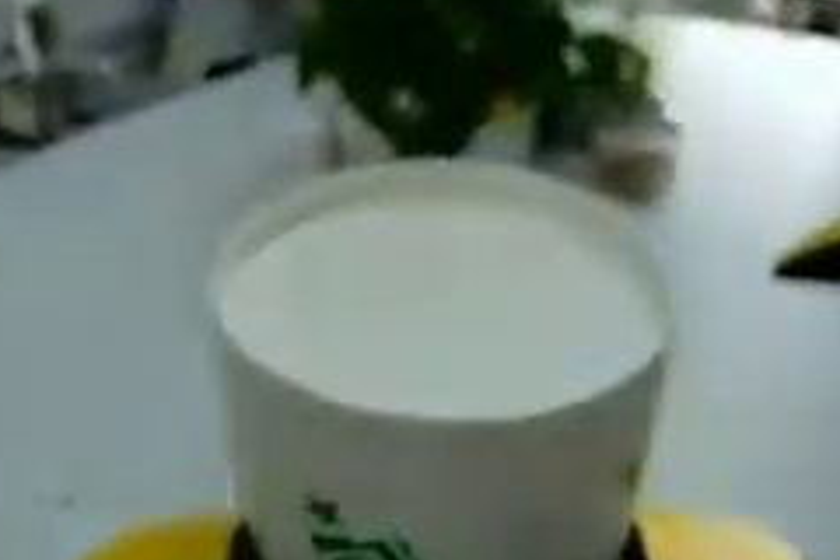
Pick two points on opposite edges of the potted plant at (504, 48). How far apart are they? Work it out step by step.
Actual size ≈ 39.4 cm
Opposite edges: (307, 4), (652, 82)
Size in pixels = sqrt((652 - 307)^2 + (82 - 4)^2) = 354 px
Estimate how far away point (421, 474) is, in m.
0.069
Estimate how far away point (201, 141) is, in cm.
100.9
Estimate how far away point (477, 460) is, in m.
0.068
